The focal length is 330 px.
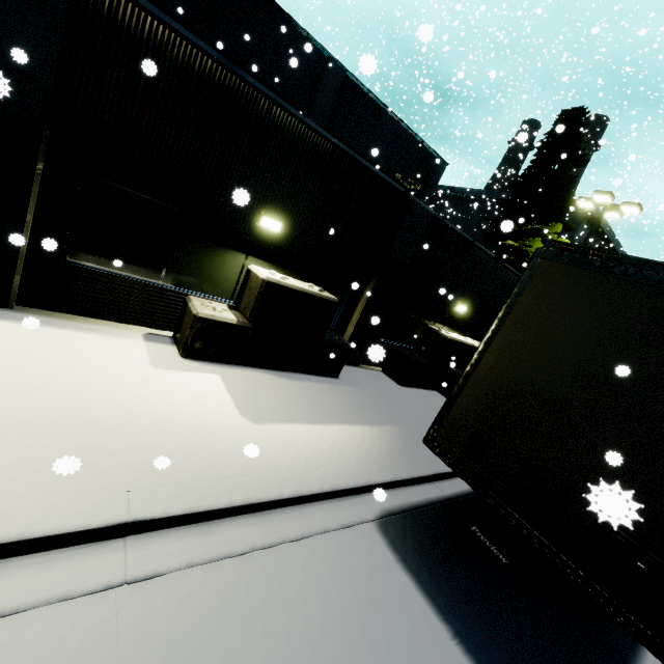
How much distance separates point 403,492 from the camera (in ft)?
18.0

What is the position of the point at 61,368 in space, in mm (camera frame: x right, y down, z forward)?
(-3679, 501, 4520)

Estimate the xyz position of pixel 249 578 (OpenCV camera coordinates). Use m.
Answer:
(-0.80, 2.40, 3.23)

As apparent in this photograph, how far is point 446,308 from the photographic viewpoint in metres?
11.8

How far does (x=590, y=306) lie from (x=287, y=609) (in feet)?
13.6

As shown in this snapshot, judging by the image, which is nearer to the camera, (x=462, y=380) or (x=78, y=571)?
(x=78, y=571)

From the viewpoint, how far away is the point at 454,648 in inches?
135

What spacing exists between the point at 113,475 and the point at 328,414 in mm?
3835

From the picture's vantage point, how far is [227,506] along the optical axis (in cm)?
357

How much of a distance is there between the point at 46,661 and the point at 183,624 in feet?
2.82

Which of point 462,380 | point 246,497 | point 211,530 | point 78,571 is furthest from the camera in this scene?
point 462,380

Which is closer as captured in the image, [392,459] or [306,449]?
[306,449]

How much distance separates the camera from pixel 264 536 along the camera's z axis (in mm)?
3631

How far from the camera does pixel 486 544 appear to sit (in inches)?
207

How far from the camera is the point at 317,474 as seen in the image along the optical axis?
4.62 meters

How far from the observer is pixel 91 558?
2.77 meters

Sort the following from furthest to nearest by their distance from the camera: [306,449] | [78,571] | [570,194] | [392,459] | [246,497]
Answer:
[570,194], [392,459], [306,449], [246,497], [78,571]

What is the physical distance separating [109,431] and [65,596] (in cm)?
170

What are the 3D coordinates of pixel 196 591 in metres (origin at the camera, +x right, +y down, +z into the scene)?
(-1.20, 2.29, 2.93)

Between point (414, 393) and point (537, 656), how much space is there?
6652 mm

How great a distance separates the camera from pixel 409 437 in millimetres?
7102

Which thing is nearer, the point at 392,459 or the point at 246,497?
the point at 246,497

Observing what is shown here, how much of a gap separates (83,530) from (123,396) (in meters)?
2.03
